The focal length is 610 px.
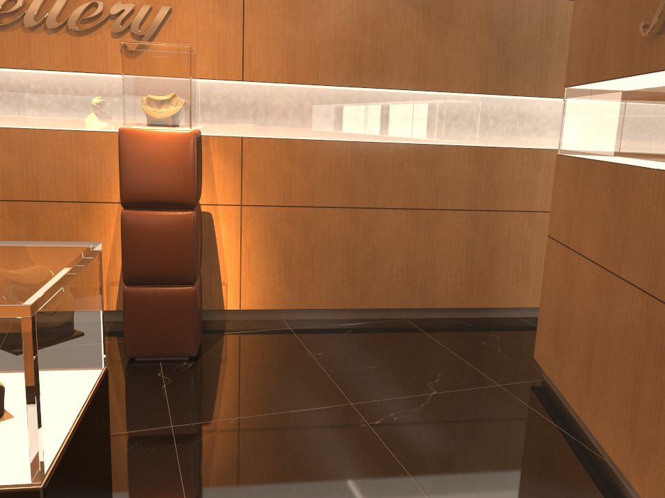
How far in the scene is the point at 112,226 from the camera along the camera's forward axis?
4511mm

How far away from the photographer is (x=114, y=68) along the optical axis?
4.29m

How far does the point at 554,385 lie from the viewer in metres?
3.77

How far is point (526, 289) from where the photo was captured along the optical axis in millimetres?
5127

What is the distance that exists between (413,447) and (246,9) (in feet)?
10.4

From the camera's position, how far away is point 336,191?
4709 millimetres

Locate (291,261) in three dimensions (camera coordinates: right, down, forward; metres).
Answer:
(-0.32, 0.10, 4.77)

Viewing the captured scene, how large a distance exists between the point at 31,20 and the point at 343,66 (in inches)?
85.3

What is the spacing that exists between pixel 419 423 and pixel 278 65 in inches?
107

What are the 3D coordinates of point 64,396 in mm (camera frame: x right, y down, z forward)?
(-597, 330, 1359)

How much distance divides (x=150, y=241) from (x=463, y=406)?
2.13 metres

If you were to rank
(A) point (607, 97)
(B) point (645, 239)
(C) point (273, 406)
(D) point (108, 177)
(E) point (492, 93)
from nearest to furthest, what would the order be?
(B) point (645, 239), (A) point (607, 97), (C) point (273, 406), (D) point (108, 177), (E) point (492, 93)

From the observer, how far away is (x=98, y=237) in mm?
4513

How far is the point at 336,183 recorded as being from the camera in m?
4.70

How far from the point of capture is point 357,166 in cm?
469

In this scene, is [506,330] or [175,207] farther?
[506,330]

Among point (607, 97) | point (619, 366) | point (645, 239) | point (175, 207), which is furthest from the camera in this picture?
point (175, 207)

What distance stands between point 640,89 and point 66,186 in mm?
3730

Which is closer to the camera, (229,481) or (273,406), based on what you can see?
(229,481)

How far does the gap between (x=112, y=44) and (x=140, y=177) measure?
1215 mm

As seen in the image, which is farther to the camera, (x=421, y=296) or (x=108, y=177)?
(x=421, y=296)

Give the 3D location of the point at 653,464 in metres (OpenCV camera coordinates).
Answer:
(1.29, 0.87, 2.42)

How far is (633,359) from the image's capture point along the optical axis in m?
2.64
